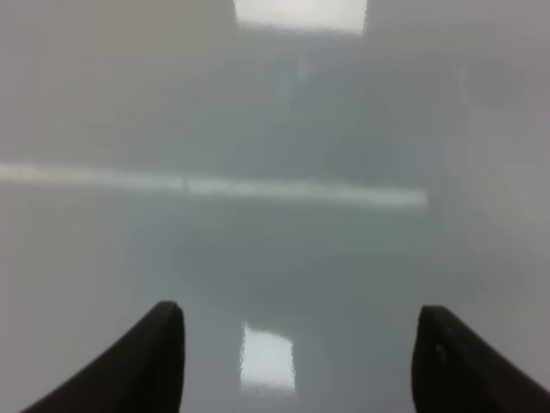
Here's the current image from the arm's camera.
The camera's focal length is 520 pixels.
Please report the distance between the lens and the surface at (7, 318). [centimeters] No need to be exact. Roughly 28 cm from the viewpoint.
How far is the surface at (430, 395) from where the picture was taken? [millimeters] Estimated at 111 mm.
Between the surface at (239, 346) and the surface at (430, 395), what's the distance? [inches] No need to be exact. That's roughly 7 in.
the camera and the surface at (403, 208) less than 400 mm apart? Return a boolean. true
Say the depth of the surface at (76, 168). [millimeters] Somewhere near 292 mm.
